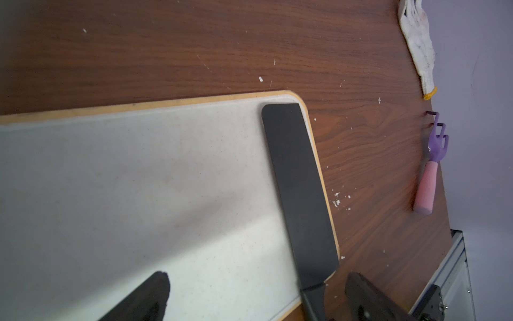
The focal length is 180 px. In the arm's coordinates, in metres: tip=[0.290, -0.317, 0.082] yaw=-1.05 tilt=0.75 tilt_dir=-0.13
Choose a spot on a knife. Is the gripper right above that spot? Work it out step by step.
Knife: pixel (292, 153)
Spot straight below the gripper: (220, 242)
Error right in the picture ≈ 0.076 m
Error up in the picture ≈ 0.076 m
Picture right, in the arm's axes = (cos(yaw), sin(yaw)) = (cos(-1.05), sin(-1.05)) = (0.498, -0.867)
Picture up, in the arm's axes = (-sin(yaw), cos(yaw)) = (0.867, 0.498)
Move = error right × picture right + error up × picture up = 0.076 × (0.498, -0.867) + 0.076 × (0.867, 0.498) = (0.104, -0.028) m
Goal = tip + move = (0.290, -0.317) + (0.104, -0.028) = (0.394, -0.345) m
Length of the move = √(0.104² + (-0.028)²) = 0.108 m
Lined up (within 0.02 m)? 0.108 ≥ 0.02, so no
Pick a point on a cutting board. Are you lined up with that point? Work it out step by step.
Cutting board: pixel (138, 190)
Spot straight below the gripper: (220, 242)
Error right in the picture ≈ -0.059 m
Error up in the picture ≈ 0.041 m
Picture right, in the arm's axes = (cos(yaw), sin(yaw)) = (cos(-1.05), sin(-1.05)) = (0.498, -0.867)
Picture up, in the arm's axes = (-sin(yaw), cos(yaw)) = (0.867, 0.498)
Move = error right × picture right + error up × picture up = -0.059 × (0.498, -0.867) + 0.041 × (0.867, 0.498) = (0.006, 0.072) m
Goal = tip + move = (0.290, -0.317) + (0.006, 0.072) = (0.296, -0.245) m
Length of the move = √(0.006² + 0.072²) = 0.072 m
Lined up (within 0.02 m)? 0.072 ≥ 0.02, so no
